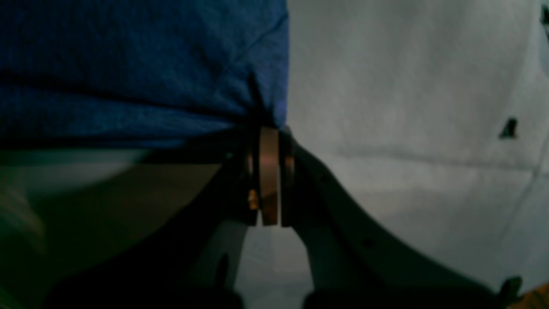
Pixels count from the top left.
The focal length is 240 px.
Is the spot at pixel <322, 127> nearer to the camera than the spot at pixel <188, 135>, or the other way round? the spot at pixel <188, 135>
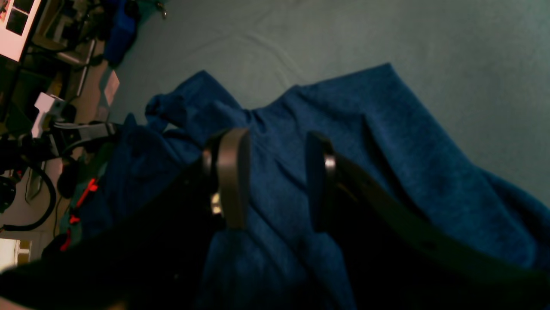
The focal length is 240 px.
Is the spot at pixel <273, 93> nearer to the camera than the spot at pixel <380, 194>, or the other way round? the spot at pixel <380, 194>
